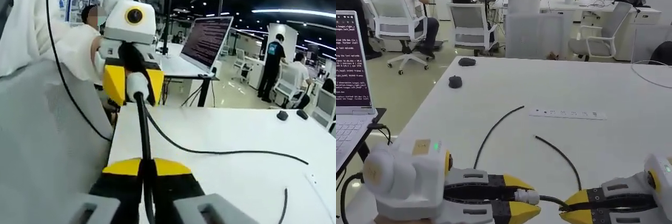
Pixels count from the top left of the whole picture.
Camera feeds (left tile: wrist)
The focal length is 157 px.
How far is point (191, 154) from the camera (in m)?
0.37
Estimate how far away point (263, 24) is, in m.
4.60
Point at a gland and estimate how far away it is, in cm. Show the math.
Position in the image: (136, 86)
Endpoints: (127, 88), (147, 86)
Apparent span = √((147 - 127)² + (88 - 86)²) = 20 px
Real span ≈ 2.0 cm
Distance = focal length × real span / apparent span = 157 × 2.0 / 20 = 15.7 cm
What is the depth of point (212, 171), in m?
0.32
